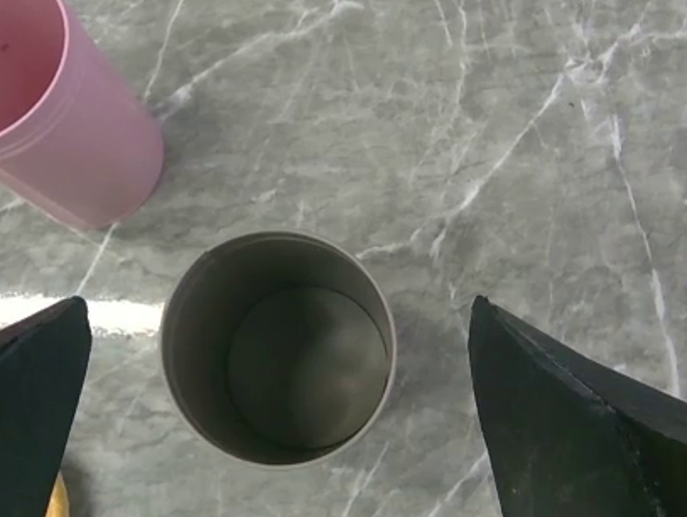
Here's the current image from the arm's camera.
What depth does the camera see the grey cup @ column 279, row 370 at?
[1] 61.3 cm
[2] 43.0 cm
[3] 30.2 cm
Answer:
2
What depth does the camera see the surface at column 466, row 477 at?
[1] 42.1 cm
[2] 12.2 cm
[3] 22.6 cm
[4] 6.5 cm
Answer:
1
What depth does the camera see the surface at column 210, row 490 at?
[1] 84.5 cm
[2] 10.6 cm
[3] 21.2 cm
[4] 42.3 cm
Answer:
4
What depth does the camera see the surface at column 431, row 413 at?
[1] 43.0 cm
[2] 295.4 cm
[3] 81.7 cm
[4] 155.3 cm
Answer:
1
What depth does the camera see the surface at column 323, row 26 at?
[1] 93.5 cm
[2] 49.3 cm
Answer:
2
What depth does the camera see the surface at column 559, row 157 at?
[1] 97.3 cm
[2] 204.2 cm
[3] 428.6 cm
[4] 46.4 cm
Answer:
4
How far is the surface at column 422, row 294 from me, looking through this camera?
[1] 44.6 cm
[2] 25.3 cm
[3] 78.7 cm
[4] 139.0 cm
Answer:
1
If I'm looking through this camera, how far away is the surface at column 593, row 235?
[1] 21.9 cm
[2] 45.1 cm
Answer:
2
